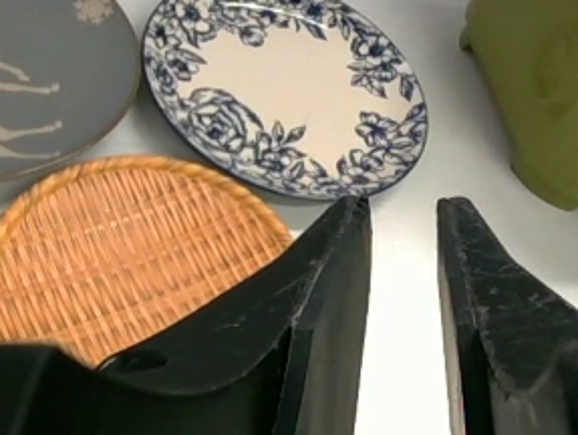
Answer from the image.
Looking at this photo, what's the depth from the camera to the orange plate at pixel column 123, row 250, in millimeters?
Roughly 465 mm from the viewpoint.
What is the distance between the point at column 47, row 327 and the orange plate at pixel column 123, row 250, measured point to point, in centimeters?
Around 5.9 cm.
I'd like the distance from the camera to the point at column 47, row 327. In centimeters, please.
42.8 cm from the camera.
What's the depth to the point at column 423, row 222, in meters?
Its depth is about 0.568 m.
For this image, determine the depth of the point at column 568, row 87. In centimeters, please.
Maybe 55.4 cm.
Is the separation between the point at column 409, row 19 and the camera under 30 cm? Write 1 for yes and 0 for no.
0
